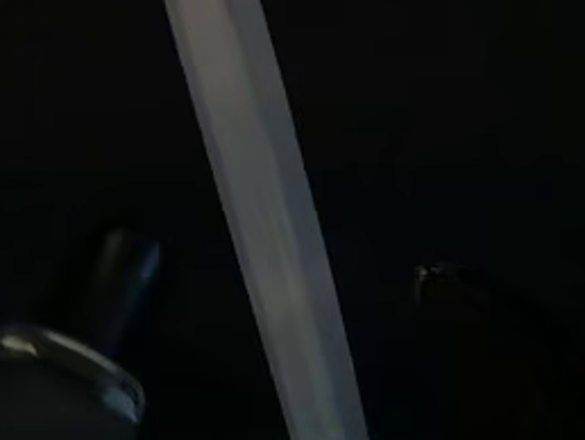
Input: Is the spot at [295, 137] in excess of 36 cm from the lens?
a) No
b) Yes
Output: b
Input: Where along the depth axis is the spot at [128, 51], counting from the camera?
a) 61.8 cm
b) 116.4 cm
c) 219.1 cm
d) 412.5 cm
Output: a
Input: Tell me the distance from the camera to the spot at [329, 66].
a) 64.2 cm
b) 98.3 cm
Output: a
